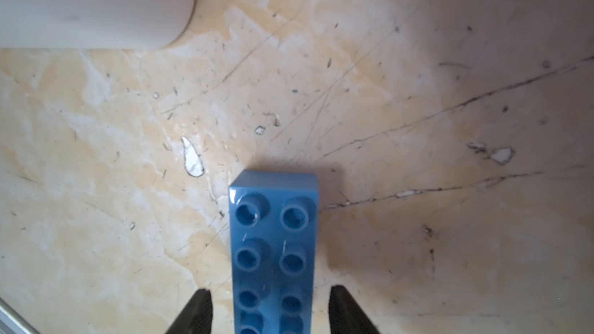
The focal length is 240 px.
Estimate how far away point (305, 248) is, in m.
0.09
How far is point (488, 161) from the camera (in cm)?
8.9
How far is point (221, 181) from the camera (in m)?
0.11
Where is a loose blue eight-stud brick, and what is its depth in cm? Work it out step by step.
Position in the image: (273, 259)
Edges: (231, 258), (314, 263)
Size in pixels = √((314 - 231)² + (263 - 258)²) = 83 px
Actual size ≈ 3.0 cm
Distance = focal length · actual size / size in pixels = 240 · 3.0 / 83 = 8.7 cm
